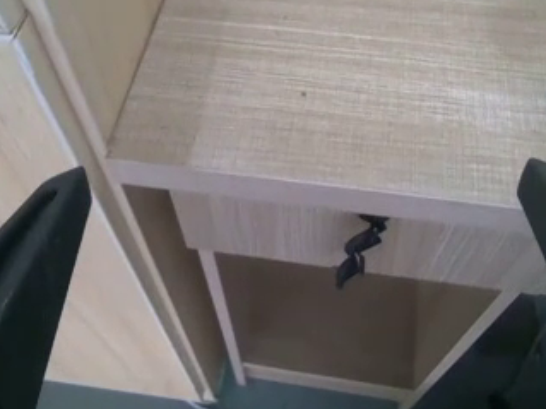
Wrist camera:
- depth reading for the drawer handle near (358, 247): 367 mm
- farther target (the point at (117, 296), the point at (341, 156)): The point at (117, 296)
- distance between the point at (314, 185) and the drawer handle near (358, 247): 61 mm
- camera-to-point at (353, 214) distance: 364 mm
